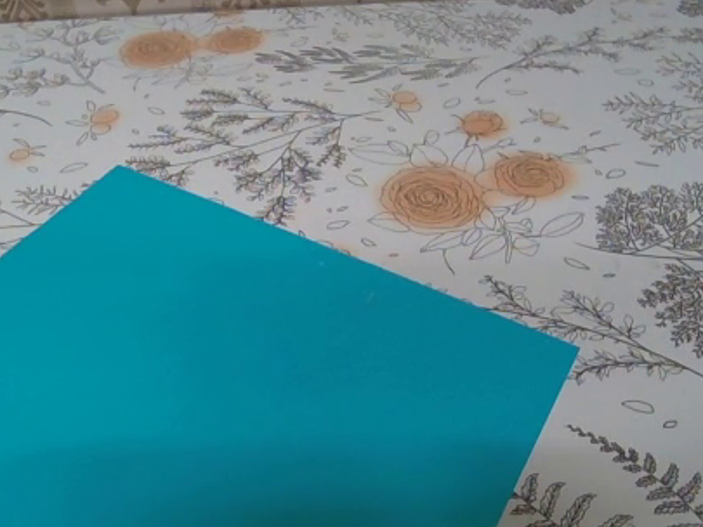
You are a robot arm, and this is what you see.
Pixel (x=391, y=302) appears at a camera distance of 23.3cm.
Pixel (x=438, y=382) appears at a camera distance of 21.0cm.
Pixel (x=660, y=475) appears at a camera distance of 18.9cm.
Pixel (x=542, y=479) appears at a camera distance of 18.7cm.
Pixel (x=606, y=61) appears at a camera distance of 35.4cm.
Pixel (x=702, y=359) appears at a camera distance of 22.0cm.
